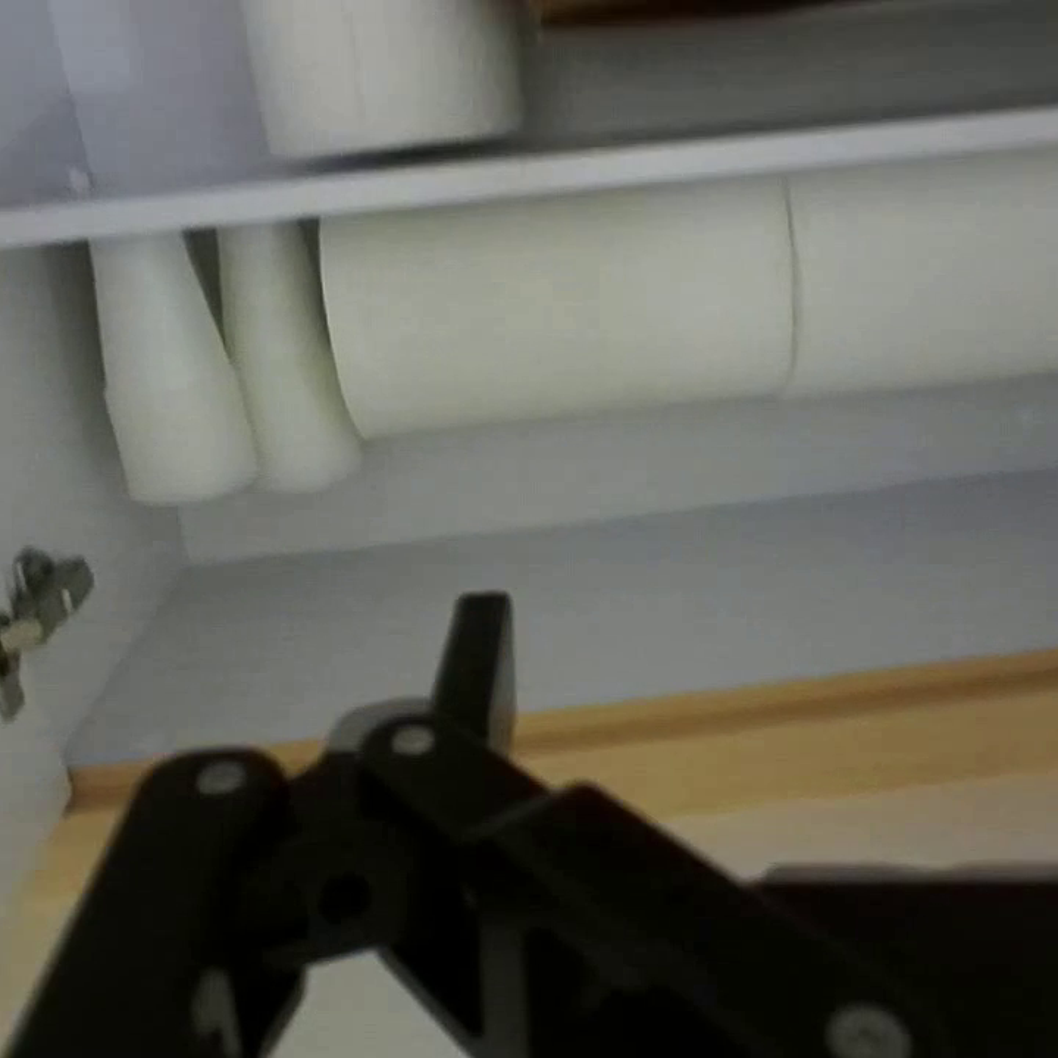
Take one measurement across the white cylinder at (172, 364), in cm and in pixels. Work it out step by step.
Physical size ≈ 7.2 cm
Endpoints: (106, 381), (224, 351)
Apparent size = √((224 − 106)² + (381 − 351)²) = 122 px
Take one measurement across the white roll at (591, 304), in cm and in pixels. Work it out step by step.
Physical size ≈ 27.8 cm
Endpoints: (331, 330), (792, 284)
Apparent size = √((792 − 331)² + (330 − 284)²) = 463 px
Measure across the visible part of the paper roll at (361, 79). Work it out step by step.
Physical size ≈ 15.1 cm
Endpoints: (254, 79), (519, 79)
Apparent size = 519 − 254 = 265 px
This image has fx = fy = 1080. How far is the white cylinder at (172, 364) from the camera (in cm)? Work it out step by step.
Distance from the camera = focal length × physical size ÷ apparent size = 1080 × 7.2 ÷ 122 = 63.7 cm
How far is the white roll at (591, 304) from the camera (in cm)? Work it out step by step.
Distance from the camera = focal length × physical size ÷ apparent size = 1080 × 27.8 ÷ 463 = 64.8 cm
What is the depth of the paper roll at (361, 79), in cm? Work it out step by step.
Distance from the camera = focal length × physical size ÷ apparent size = 1080 × 15.1 ÷ 265 = 61.5 cm
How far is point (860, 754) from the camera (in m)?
0.62
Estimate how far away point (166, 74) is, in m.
0.73
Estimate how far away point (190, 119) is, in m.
0.75
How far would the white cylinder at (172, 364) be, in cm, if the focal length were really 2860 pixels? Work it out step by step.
Distance from the camera = focal length × physical size ÷ apparent size = 2860 × 7.2 ÷ 122 = 168.8 cm
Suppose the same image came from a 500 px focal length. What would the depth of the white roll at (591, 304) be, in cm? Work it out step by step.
Distance from the camera = focal length × physical size ÷ apparent size = 500 × 27.8 ÷ 463 = 30.0 cm
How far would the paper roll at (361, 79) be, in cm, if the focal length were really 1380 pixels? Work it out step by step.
Distance from the camera = focal length × physical size ÷ apparent size = 1380 × 15.1 ÷ 265 = 78.6 cm
